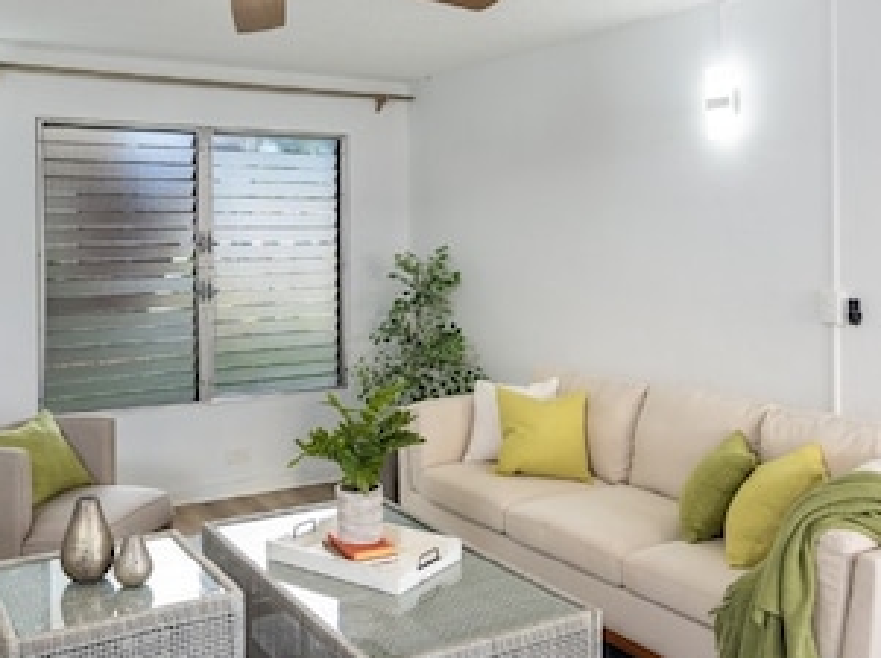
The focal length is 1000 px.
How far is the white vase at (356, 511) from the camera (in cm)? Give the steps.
Endpoints: (359, 490), (359, 545)
Physical size ≈ 16.3 cm
Apparent size = 545 - 490 = 55 px
Depth = focal length × physical size / apparent size = 1000 × 16.3 / 55 = 296.4 cm
